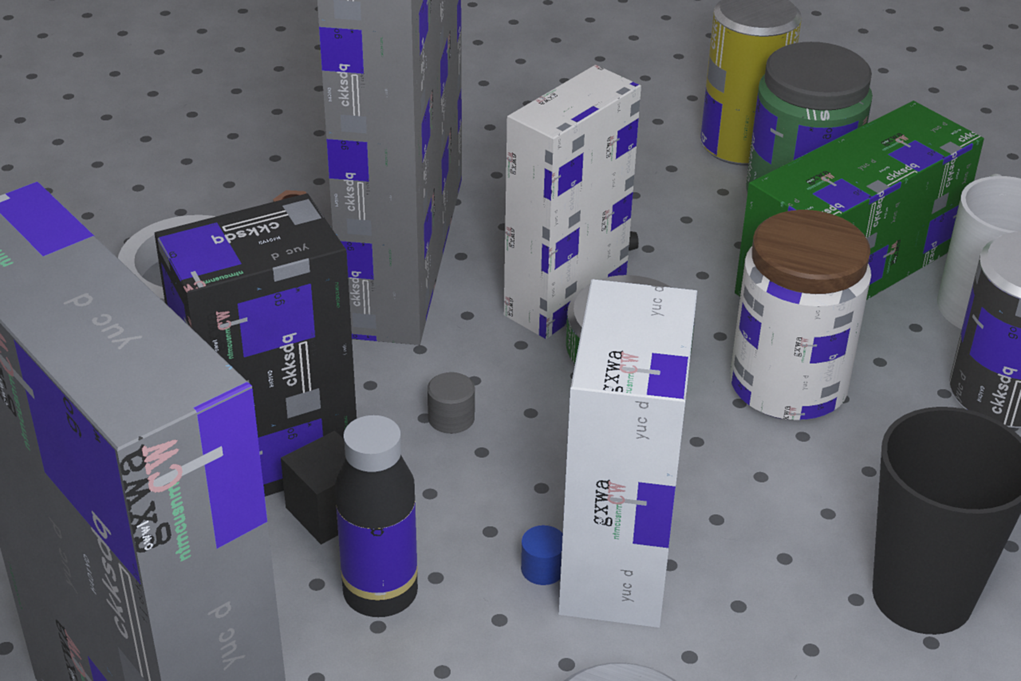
1. Need depth of the box at x=270, y=316 from the camera. (in inches)
I'd say 36.1 inches.
2. The cylinder at x=451, y=403 to the box at x=270, y=316, how far (inches)?
6.2 inches or so.
3. How far is the can at x=741, y=70 from where the picture was taken (inches)?
I'd say 48.5 inches.
